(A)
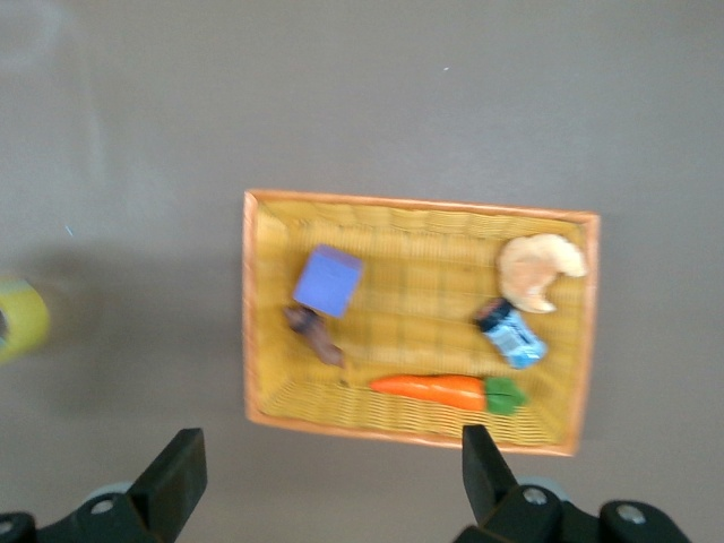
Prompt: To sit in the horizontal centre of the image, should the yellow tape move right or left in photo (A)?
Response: right

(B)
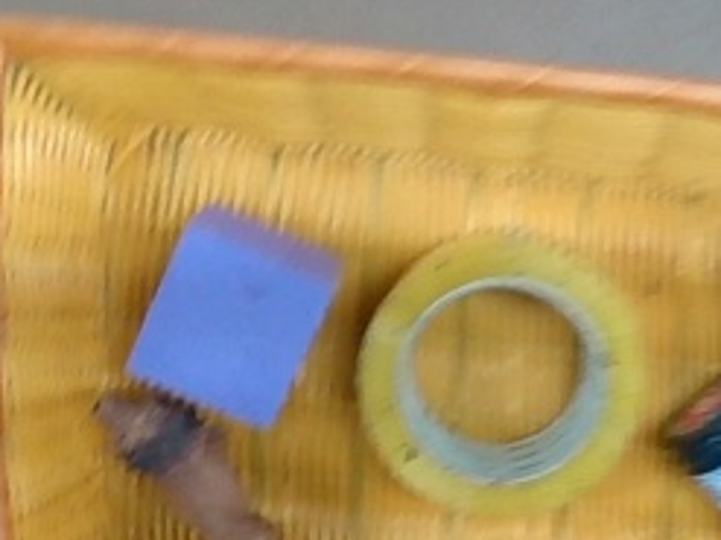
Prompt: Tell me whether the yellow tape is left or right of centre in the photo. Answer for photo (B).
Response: right

